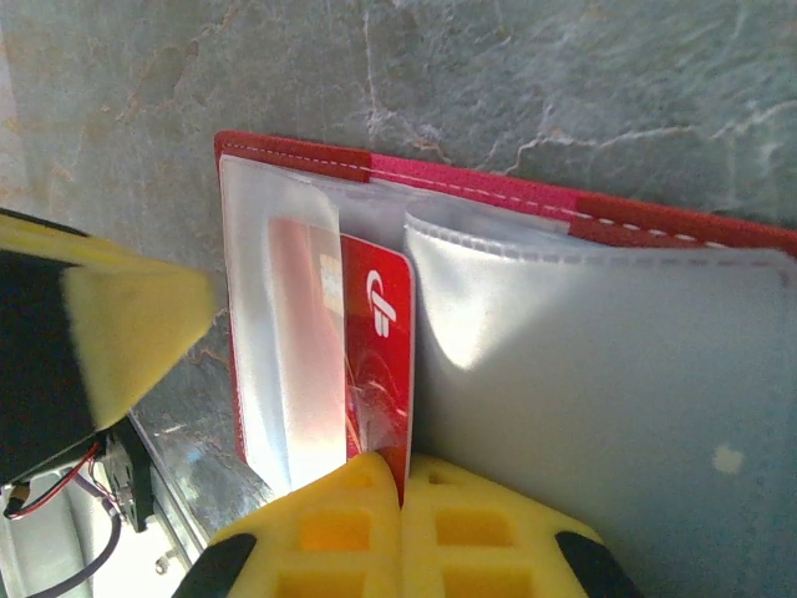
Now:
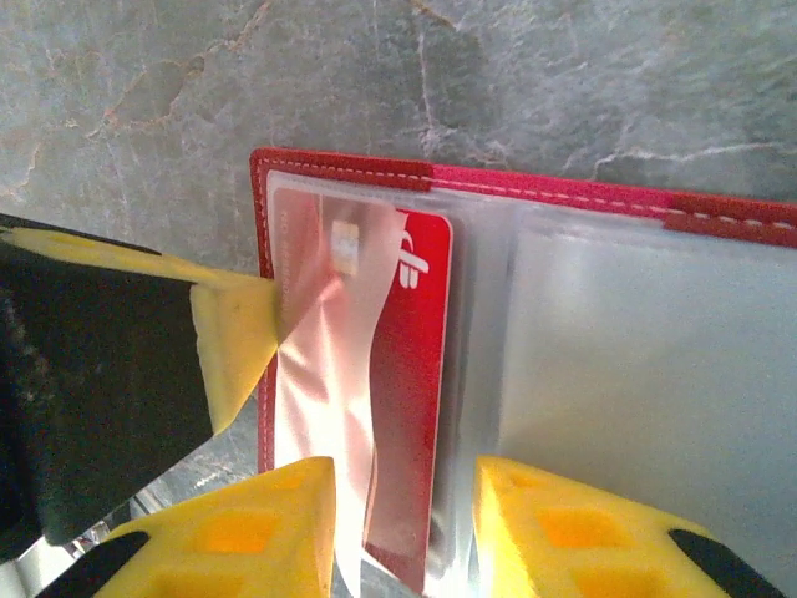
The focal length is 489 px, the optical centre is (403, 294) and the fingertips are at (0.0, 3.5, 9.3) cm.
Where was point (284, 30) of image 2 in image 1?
[257, 12]
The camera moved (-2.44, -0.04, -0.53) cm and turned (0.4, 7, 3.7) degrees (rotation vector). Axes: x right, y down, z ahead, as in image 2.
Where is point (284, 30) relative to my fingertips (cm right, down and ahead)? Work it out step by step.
Match in image 1: (257, 12)
Lens distortion: small
Without the rotation = (257, 12) rotated by (-0.4, -7, -3.7) degrees = (171, 16)
Shift in x = 171 - 284 = -113 px
Pixels from centre = 171 - 403 = -232 px
Depth = (focal length · move right - pixels from centre · move ahead) / shift = (489 · (-2.44) - (-232) · (-0.53)) / (-113) = (-1193.16 - 122.96) / (-113) = -1316.12 / (-113) = 11.6 cm
Right of the camera = (x - centre x) · depth / focal length = (284 - 403) · 11.6 / 489 = -2.8 cm
Down from the camera = (y - centre y) · depth / focal length = (30 - 294) · 11.6 / 489 = -6.3 cm
From the fingertips = (right, down, depth) - fingertips = (-2.8, -6.3, 11.6) - (0.0, 3.5, 9.3) = (-2.8, -9.8, 2.3) cm
Would closing now pinch that exact spot? no
